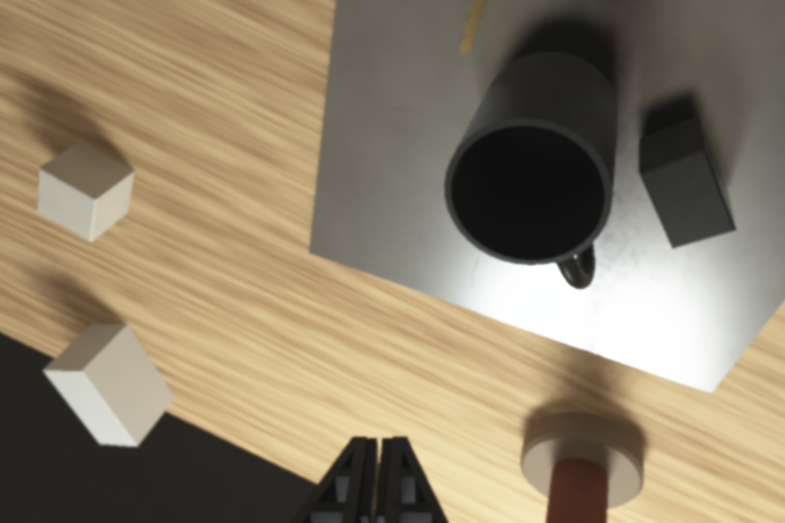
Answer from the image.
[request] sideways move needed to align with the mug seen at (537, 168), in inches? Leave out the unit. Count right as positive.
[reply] +2.8
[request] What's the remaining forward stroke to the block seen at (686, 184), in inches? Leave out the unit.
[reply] 6.8
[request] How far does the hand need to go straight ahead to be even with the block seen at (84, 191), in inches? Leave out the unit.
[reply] 10.9
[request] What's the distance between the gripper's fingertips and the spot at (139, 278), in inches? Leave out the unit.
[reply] 16.8
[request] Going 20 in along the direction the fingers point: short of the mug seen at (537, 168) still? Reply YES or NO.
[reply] NO
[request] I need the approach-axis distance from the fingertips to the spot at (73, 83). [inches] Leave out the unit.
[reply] 12.2
